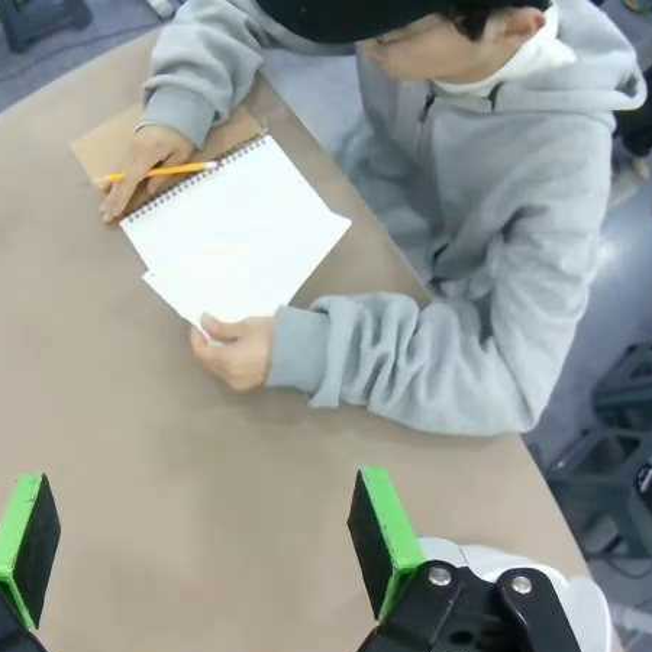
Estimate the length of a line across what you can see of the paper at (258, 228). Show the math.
Physical size ≈ 21.5 cm
Edges: (157, 292), (316, 193)
Size in pixels = √((316 − 157)² + (292 − 193)²) = 187 px
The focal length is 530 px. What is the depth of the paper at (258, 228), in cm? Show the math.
Distance = focal length × physical size / size in pixels = 530 × 21.5 / 187 = 60.9 cm
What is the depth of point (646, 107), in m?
1.21
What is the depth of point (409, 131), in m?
0.60
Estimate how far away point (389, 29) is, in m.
0.32
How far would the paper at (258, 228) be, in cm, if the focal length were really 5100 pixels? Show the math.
Distance = focal length × physical size / size in pixels = 5100 × 21.5 / 187 = 586.4 cm
